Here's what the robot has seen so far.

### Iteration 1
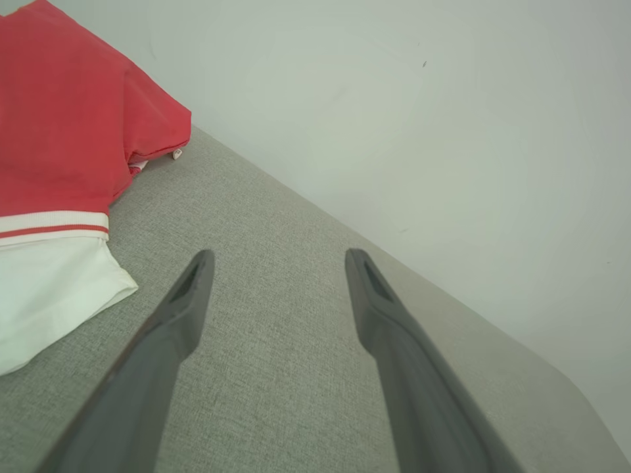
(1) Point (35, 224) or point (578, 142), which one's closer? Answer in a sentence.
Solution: Point (35, 224) sits closer.
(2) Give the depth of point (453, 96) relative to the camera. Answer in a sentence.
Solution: It's 0.568 m away.
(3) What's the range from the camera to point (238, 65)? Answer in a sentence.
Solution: It's about 0.543 m away.
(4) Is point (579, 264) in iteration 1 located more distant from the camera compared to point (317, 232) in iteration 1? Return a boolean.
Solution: True

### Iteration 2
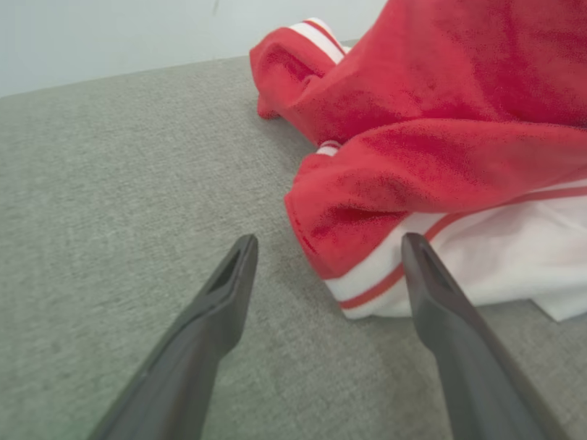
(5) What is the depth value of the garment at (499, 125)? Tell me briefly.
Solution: Depth: 0.102 m.
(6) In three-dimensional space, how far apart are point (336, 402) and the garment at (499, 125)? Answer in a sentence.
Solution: They're about 0.094 m apart.
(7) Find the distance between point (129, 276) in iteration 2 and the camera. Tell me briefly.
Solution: Looks like 0.111 m.
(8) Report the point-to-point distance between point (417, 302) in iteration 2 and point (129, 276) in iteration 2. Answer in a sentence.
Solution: They're about 0.086 m apart.
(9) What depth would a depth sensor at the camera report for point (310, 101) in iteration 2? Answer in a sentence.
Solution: It's about 0.134 m away.
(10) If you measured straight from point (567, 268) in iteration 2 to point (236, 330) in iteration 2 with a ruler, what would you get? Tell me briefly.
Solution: Estimated: 0.105 m.
